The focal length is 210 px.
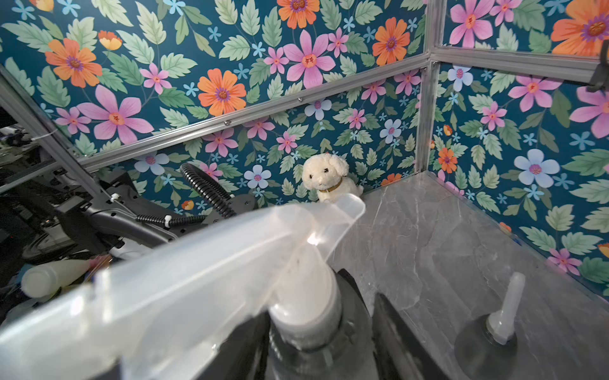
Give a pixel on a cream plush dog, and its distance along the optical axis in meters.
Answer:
(329,180), 0.663 meters

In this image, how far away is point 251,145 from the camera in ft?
2.15

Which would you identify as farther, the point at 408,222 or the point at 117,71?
the point at 408,222

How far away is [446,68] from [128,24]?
0.81 m

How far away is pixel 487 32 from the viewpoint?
50.1 centimetres

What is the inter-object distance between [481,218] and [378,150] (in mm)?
372

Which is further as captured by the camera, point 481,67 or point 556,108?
point 481,67

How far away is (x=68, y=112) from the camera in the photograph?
0.49 m

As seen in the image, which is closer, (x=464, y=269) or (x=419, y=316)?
(x=419, y=316)

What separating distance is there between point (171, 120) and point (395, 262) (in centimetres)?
70.0

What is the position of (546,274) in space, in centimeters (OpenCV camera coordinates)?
(53.6, 19.4, 49.4)

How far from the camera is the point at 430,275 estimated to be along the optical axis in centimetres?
54.8

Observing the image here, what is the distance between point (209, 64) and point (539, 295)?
90.5 cm

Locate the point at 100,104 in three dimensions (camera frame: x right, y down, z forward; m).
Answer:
(-0.504, -0.179, 0.503)

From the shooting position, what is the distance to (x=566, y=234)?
479mm

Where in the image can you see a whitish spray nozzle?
[230,263]

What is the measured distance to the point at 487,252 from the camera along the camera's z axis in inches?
22.04

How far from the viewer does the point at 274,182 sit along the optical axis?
2.431ft

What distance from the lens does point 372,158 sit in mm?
807
